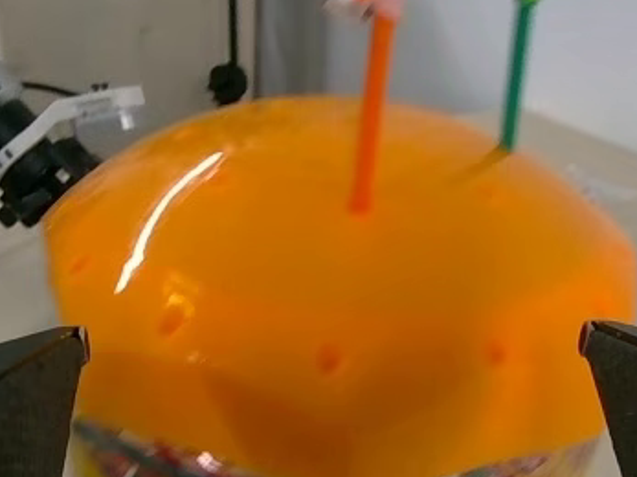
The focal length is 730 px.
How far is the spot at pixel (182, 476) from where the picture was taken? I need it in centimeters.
12.2 centimeters.
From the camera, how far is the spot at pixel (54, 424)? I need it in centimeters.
8.6 centimeters.
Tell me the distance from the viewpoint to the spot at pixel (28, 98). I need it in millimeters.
474 millimeters.
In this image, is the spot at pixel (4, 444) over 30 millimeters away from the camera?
Yes.
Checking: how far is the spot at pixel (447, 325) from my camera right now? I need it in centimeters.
11.4 centimeters.
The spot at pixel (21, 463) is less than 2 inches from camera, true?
No.
